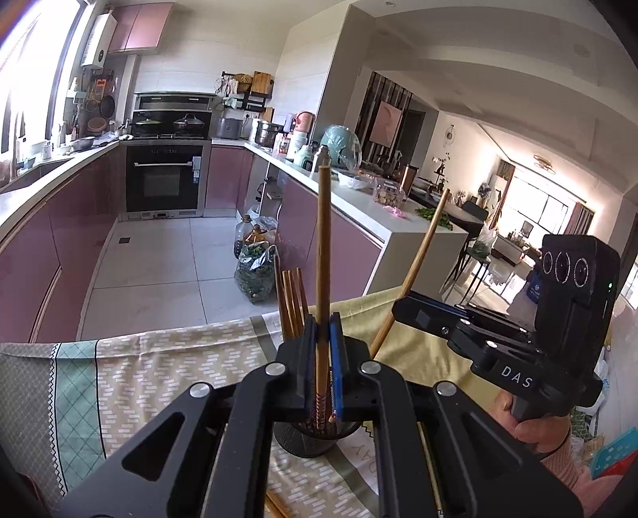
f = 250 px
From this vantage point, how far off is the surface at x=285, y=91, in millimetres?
2045 millimetres.
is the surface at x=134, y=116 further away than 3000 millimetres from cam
No.
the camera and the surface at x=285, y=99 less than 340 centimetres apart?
Yes.
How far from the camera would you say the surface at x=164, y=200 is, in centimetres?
196.7 centimetres.
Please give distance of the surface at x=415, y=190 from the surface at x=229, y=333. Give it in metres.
2.325 metres.
